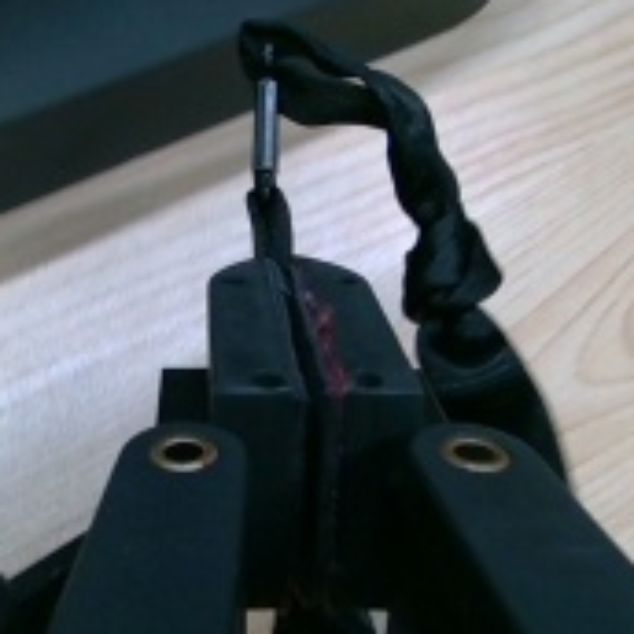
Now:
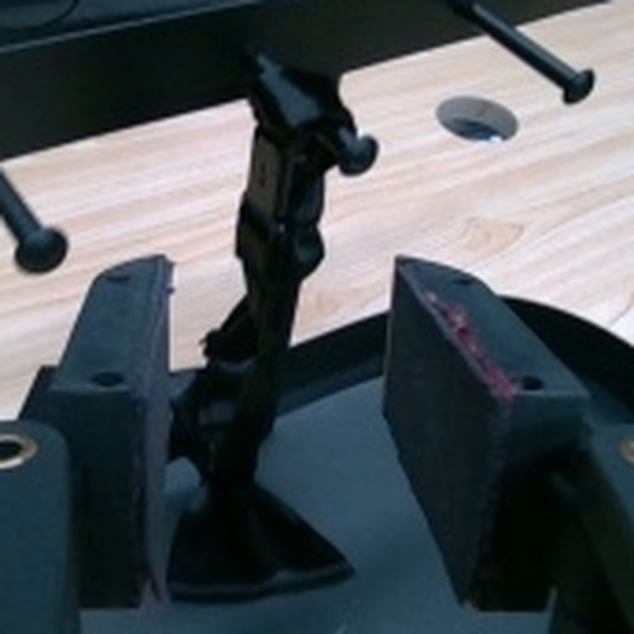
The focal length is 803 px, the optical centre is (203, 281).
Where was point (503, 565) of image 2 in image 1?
on the gripper
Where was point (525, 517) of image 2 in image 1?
on the gripper
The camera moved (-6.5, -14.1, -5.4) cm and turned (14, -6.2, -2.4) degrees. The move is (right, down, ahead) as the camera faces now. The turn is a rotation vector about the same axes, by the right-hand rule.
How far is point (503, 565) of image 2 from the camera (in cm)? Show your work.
Same point in image 1: it moves with the camera, so can't triangulate
Depth ≈ 7.8 cm
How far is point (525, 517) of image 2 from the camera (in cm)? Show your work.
Same point in image 1: it moves with the camera, so can't triangulate
Depth ≈ 7.6 cm
